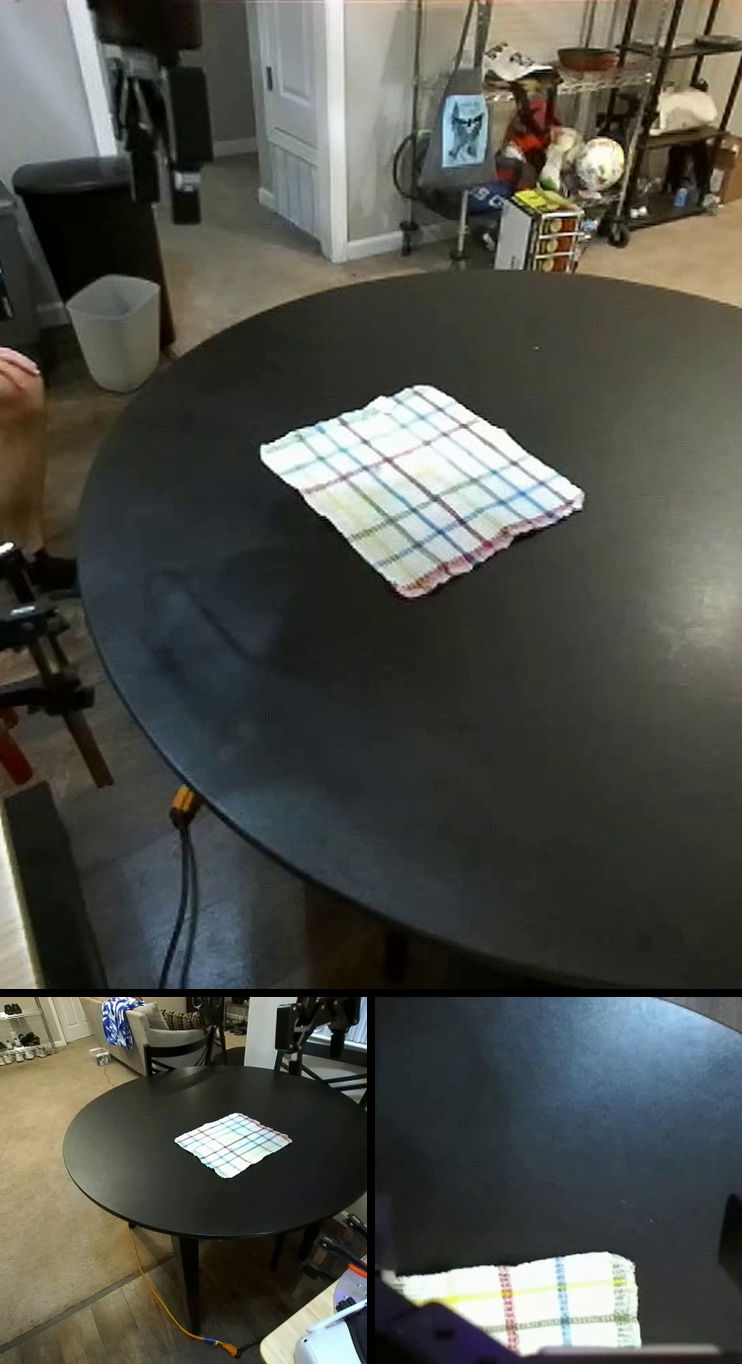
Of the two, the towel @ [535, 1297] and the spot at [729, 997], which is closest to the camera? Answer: The towel @ [535, 1297]
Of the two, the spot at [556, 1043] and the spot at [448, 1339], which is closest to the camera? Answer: The spot at [448, 1339]
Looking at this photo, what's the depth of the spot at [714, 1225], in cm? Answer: Approximately 49.2 centimetres
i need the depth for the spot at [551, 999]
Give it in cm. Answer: Approximately 44.9 centimetres
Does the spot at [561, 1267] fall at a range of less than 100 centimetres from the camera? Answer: Yes
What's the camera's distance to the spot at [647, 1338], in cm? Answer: Approximately 50.9 centimetres
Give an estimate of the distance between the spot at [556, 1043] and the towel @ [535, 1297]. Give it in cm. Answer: Approximately 20.0 centimetres
